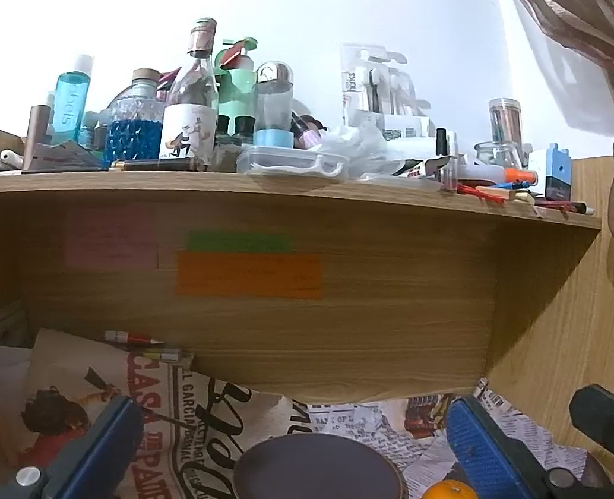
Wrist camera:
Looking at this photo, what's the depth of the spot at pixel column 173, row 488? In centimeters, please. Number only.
32.7
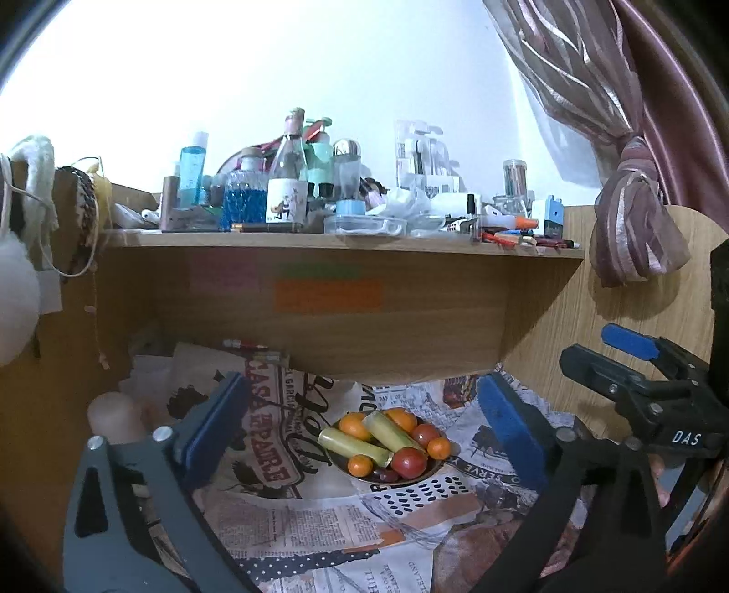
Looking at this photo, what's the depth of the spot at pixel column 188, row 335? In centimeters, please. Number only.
48.0
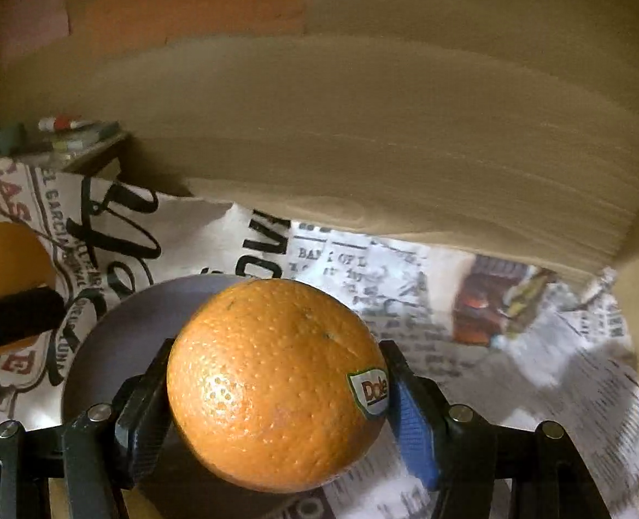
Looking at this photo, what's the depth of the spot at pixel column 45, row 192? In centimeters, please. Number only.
20.0
